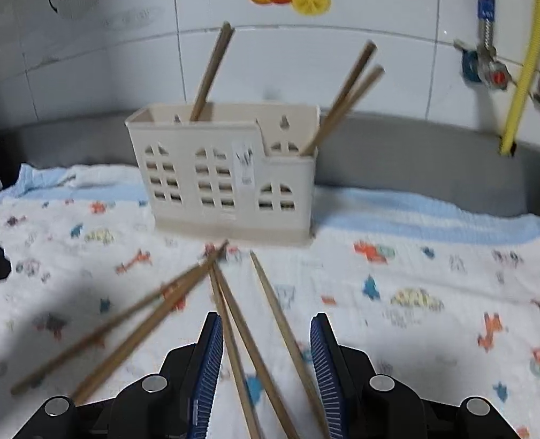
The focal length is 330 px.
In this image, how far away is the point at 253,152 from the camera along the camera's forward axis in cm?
29.8

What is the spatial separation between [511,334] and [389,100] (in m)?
0.31

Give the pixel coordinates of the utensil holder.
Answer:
[227,176]

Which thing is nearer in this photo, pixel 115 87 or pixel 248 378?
pixel 248 378

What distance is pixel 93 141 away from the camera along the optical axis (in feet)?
1.55

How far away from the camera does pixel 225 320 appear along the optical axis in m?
0.28

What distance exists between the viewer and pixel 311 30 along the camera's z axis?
354 millimetres

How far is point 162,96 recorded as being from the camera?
1.447ft

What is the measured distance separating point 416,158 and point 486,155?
0.10m

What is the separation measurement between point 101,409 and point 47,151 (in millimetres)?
595

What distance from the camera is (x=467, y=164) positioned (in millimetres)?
382

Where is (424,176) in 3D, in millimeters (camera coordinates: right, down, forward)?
(208, -60, 409)

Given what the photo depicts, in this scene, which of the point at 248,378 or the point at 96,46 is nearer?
the point at 248,378

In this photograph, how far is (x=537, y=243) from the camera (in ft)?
1.08

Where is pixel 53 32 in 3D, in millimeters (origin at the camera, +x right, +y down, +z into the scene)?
(-351, -315, 391)

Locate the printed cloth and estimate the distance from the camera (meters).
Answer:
[425, 304], 0.286 meters

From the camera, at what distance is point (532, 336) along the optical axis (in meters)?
0.24

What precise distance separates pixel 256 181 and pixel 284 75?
17.1 centimetres

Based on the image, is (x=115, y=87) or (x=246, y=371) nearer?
(x=246, y=371)
